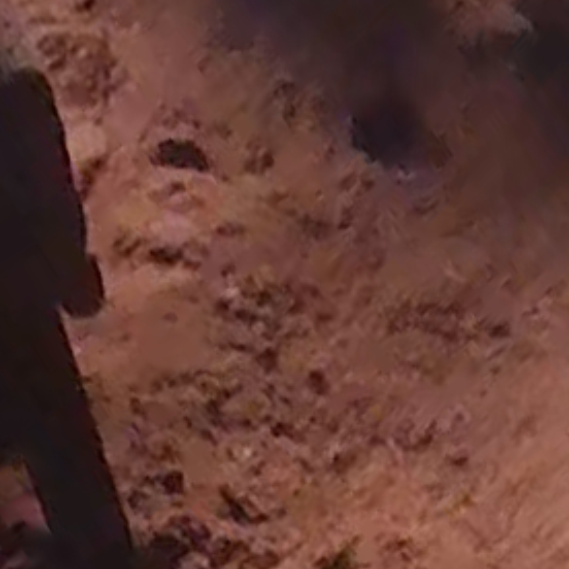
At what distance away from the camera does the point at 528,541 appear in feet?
2.461

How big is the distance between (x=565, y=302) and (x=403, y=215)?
16.3cm

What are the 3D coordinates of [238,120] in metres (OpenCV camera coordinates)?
(-0.040, -0.144, 1.140)

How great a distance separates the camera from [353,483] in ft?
2.611

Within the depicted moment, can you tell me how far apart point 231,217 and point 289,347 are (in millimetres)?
167

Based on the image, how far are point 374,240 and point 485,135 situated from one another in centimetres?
22.0

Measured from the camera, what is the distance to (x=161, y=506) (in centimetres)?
74.0

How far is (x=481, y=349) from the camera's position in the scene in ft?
2.949

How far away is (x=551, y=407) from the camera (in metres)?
0.841

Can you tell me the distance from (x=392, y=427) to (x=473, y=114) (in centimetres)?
43.2

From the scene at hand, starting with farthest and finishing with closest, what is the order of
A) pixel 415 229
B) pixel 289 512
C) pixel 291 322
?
1. pixel 415 229
2. pixel 291 322
3. pixel 289 512

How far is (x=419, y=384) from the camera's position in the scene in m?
0.872

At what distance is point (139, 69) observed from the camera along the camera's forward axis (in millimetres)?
1229

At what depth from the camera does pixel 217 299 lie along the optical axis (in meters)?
0.923

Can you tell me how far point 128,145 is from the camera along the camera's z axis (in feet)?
3.629

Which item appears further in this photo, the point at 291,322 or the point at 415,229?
the point at 415,229

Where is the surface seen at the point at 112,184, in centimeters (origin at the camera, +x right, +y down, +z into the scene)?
(-13.7, -7.9, 104.4)

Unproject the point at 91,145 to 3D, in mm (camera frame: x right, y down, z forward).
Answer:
(-156, -113, 1066)

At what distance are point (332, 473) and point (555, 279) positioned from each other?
263 millimetres

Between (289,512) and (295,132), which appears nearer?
(289,512)

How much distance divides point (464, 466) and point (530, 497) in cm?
5.4

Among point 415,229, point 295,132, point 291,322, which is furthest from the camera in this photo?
point 295,132
